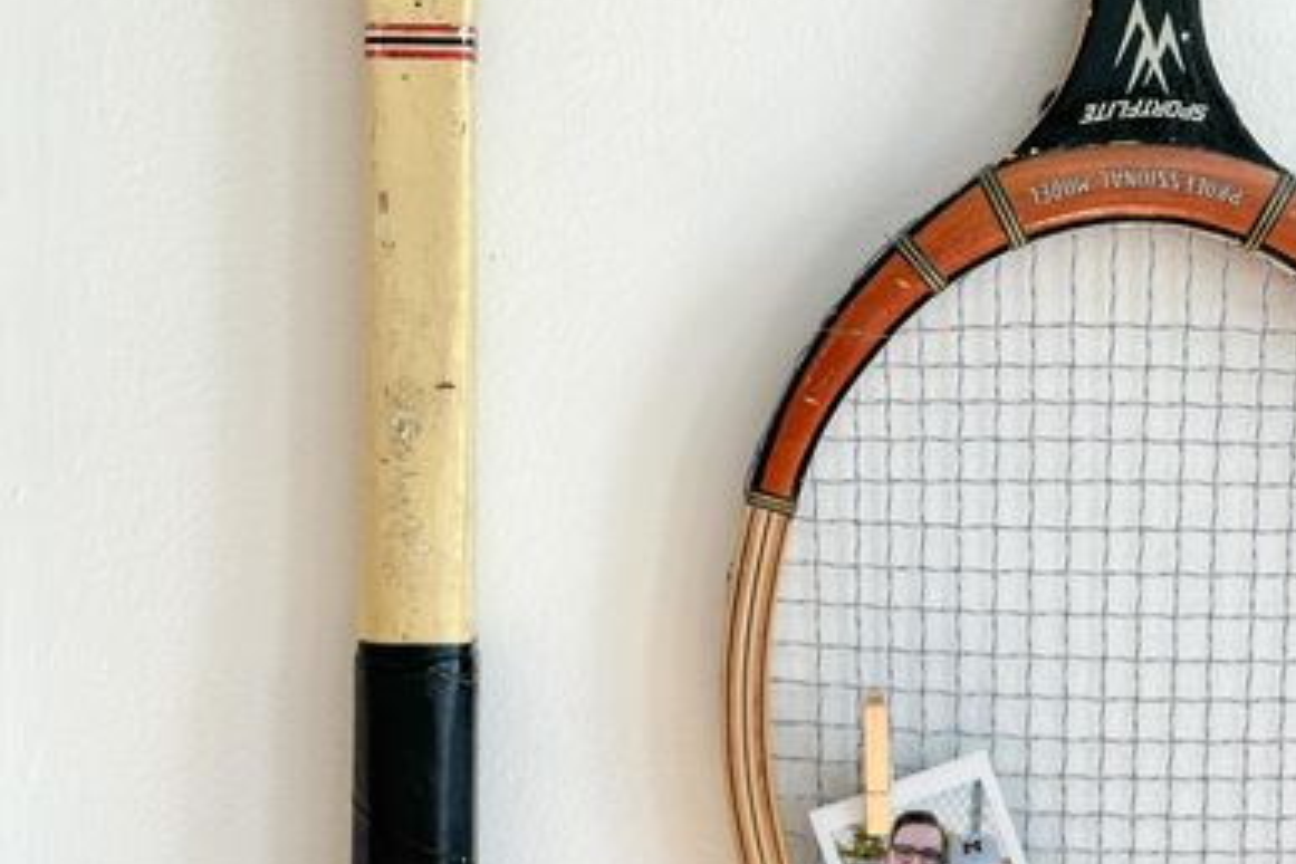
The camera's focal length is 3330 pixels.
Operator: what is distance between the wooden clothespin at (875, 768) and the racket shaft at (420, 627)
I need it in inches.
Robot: 5.4
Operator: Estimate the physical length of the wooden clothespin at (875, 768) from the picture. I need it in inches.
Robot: 1.6
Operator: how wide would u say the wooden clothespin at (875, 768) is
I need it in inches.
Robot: 0.3
